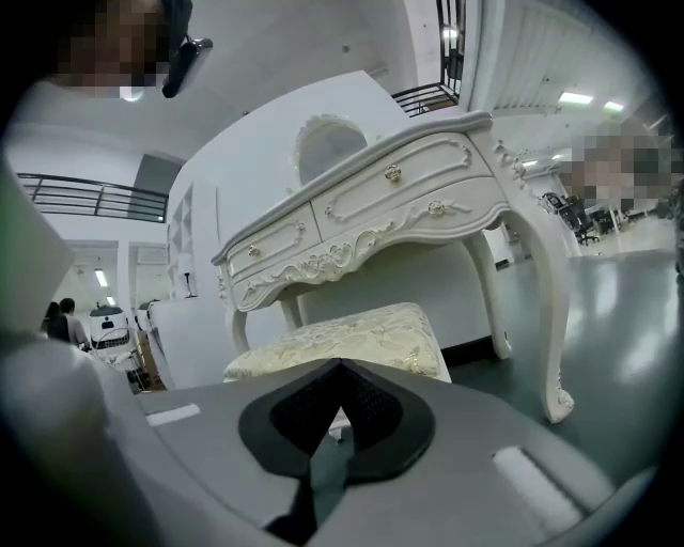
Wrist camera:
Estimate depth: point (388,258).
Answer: 68.8 centimetres
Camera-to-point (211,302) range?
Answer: 104.5 centimetres
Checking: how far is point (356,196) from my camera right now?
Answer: 32.7 centimetres
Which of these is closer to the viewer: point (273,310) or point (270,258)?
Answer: point (270,258)
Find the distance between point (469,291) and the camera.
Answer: 57.0 centimetres
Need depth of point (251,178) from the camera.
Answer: 104.8 centimetres
